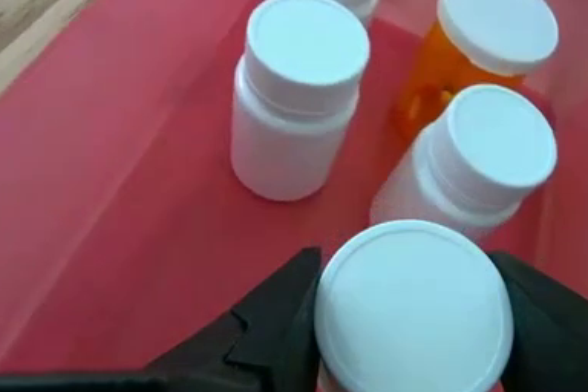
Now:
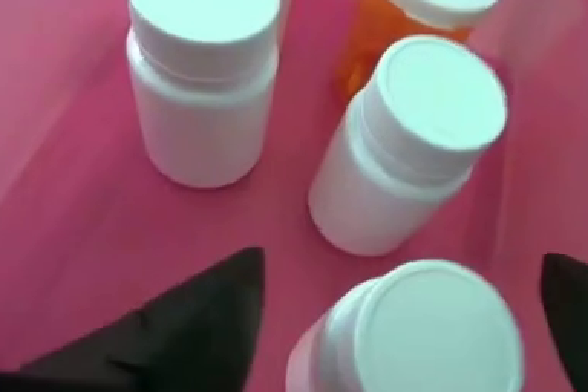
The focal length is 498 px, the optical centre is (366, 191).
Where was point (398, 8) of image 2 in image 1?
[465, 56]
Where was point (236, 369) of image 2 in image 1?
on the gripper
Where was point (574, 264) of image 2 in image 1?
on the gripper
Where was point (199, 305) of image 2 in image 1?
on the gripper
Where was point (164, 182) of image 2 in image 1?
[244, 193]
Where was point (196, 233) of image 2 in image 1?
[270, 240]
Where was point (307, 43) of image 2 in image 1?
[370, 74]
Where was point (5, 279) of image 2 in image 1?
[112, 268]
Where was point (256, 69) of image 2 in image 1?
[342, 105]
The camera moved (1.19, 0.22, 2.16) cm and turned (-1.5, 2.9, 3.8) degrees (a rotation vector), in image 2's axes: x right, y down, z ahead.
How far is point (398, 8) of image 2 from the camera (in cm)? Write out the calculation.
Match in image 1: (465, 56)
Lens distortion: small
With the camera's turn undone = (465, 56) rotated by (1.5, -2.9, -3.8) degrees = (430, 38)
Disparity in x = 430 - 398 = 32 px
Pixels from centre = 430 - 366 = 64 px
Depth = (focal length * move right - pixels from centre * move ahead) / disparity = (498 * 1.19 - 64 * 2.16) / 32 = (592.62 - 138.24) / 32 = 454.38 / 32 = 14.2 cm
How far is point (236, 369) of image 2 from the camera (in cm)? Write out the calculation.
Match in image 1: it moves with the camera, so can't triangulate
Estimated depth: about 8.8 cm
